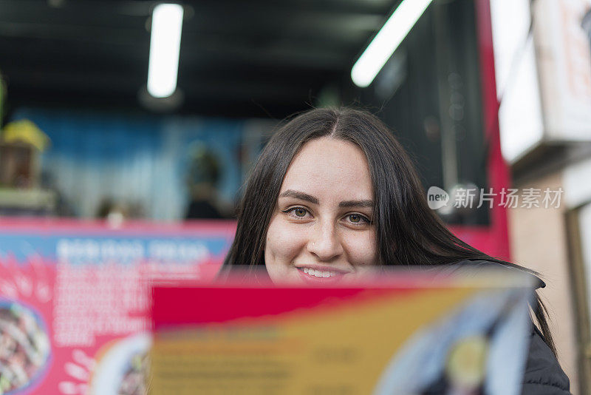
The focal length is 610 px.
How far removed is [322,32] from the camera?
5.09m

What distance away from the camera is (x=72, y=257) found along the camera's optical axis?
2.20m

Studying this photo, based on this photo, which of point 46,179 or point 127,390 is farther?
point 46,179

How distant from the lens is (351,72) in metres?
5.54

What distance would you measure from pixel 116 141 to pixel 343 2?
10.6 ft

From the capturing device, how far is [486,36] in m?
2.74

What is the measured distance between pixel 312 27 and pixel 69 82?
2.73 m

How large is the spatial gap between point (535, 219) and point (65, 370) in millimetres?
1675

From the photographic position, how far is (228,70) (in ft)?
19.5

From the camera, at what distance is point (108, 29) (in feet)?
16.6

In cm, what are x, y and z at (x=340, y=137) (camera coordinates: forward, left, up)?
(122, -9, 12)

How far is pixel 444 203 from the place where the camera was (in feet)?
7.54

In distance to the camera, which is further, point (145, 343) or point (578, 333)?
point (145, 343)

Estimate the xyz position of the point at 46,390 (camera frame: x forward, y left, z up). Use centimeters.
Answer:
(208, 85, -66)

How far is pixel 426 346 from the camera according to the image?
0.52m

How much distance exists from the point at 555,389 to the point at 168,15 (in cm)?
408

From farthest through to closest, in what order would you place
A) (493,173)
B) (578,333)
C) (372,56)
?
(372,56) > (493,173) > (578,333)

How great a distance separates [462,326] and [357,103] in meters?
1.23

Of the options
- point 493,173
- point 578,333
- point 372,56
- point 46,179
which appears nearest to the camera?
point 578,333

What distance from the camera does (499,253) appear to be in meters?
2.39

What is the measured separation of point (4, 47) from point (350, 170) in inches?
205

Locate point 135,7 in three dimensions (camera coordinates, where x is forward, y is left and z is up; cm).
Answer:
(453, 118, 140)

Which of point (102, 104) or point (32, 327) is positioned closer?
point (32, 327)
